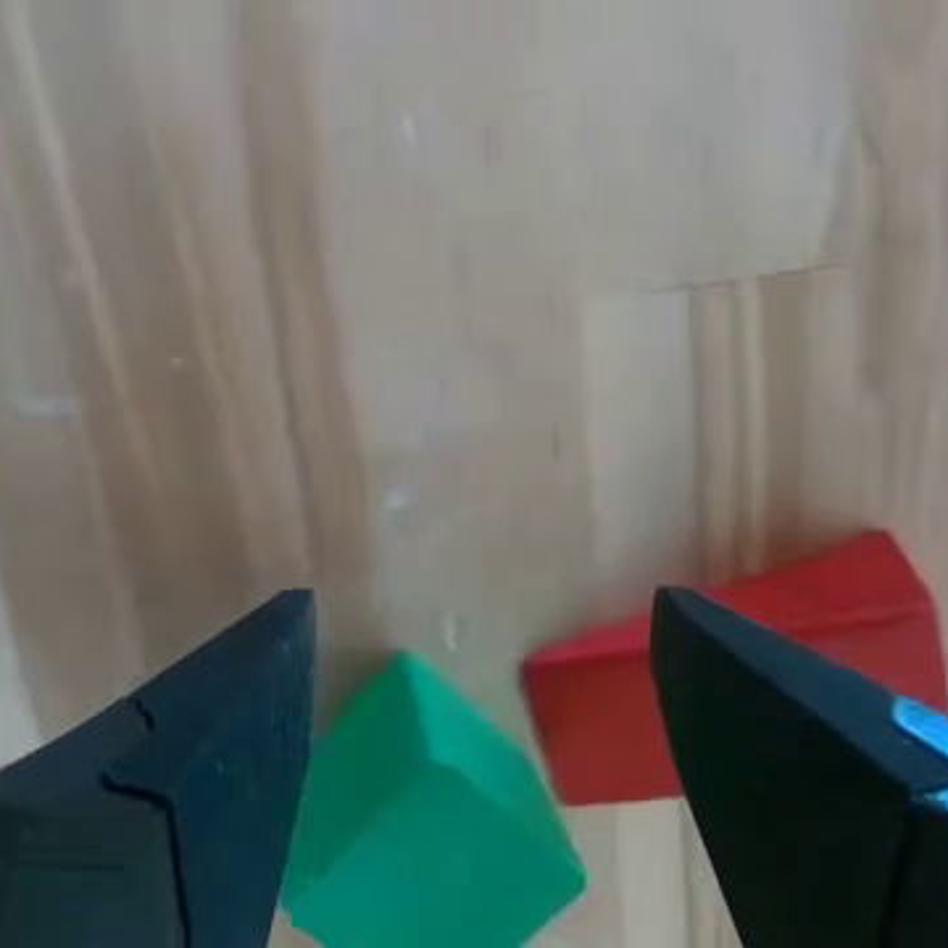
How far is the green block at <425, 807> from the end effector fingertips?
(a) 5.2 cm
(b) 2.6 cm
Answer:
b
